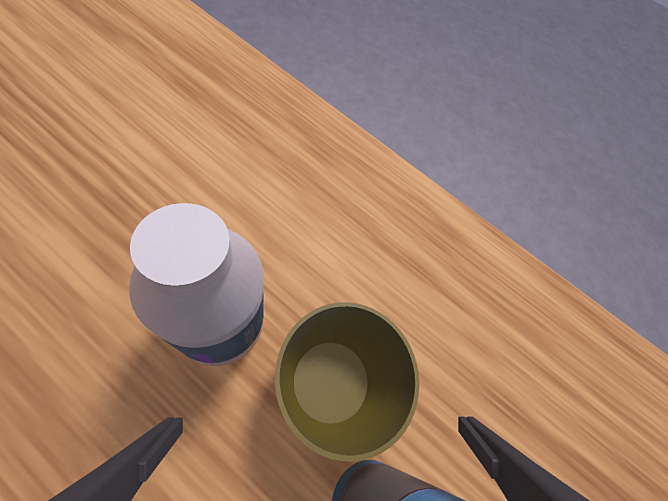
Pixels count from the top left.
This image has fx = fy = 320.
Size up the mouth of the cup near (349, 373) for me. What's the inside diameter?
66 mm

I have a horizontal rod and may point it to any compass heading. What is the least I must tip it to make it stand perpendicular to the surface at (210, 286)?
1 degree

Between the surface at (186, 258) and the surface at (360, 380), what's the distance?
139 mm

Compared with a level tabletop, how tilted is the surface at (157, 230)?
0 degrees

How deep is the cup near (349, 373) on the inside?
47 mm

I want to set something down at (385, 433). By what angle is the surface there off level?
85 degrees

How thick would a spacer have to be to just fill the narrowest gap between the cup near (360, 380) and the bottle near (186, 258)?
16 mm

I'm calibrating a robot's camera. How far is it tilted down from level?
62 degrees

